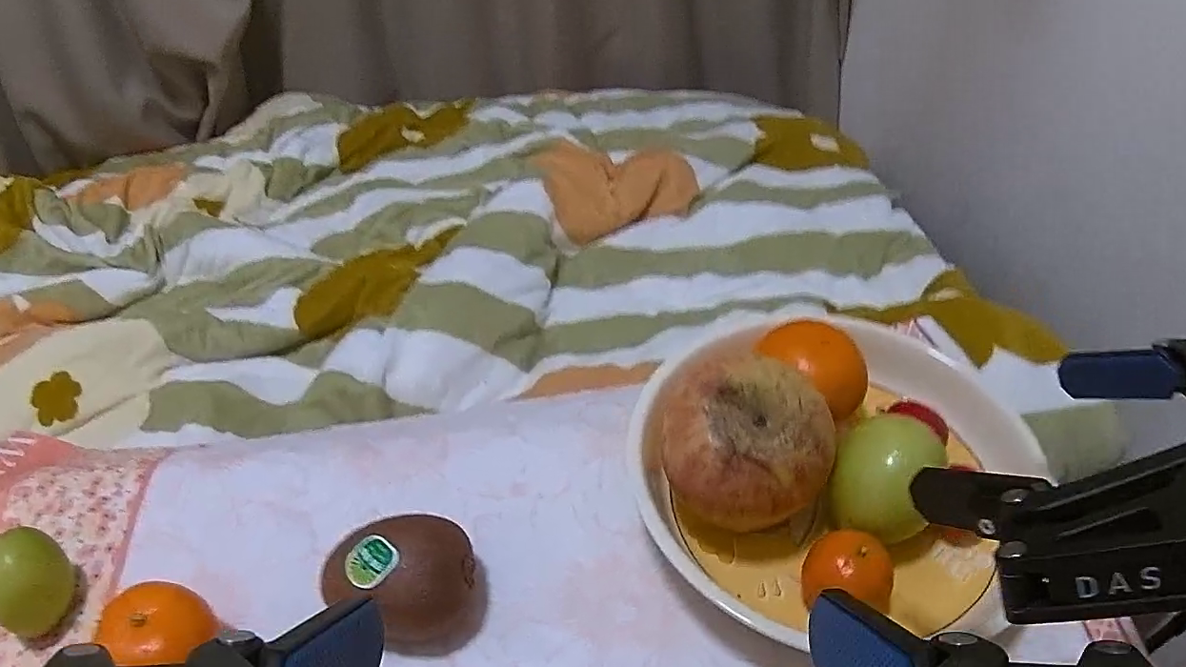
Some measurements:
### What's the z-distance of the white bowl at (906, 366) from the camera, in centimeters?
Close to 35 centimeters.

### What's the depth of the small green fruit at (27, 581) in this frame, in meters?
0.25 meters.

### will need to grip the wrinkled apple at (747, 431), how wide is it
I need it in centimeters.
Somewhere near 7 centimeters.

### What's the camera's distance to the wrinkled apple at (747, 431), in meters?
Somewhere near 0.26 meters.

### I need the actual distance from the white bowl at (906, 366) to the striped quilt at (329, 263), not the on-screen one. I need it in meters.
Estimated: 0.67 meters.

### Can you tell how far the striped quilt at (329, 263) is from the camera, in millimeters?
It's about 786 millimeters away.

